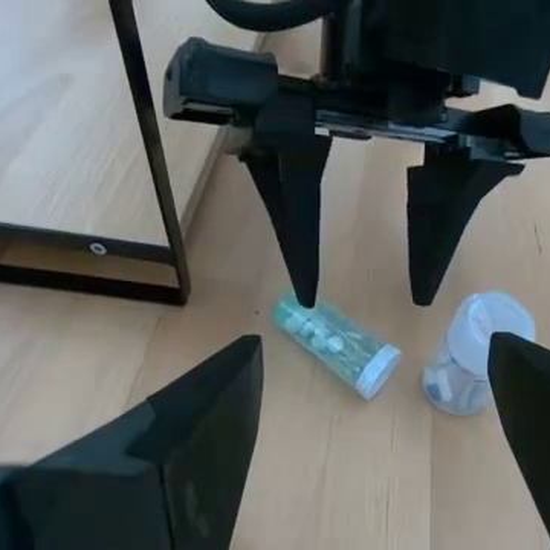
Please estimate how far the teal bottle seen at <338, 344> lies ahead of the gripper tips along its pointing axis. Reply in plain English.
Along the tool axis, the teal bottle seen at <338, 344> sits beyond the tool tip by 11.4 centimeters.
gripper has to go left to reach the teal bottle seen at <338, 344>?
Yes.
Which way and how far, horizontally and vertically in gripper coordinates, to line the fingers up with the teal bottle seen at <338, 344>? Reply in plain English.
Aligning the claw with the teal bottle seen at <338, 344> in the end effector's frame takes 1.2 centimeters left and 5.9 centimeters down.
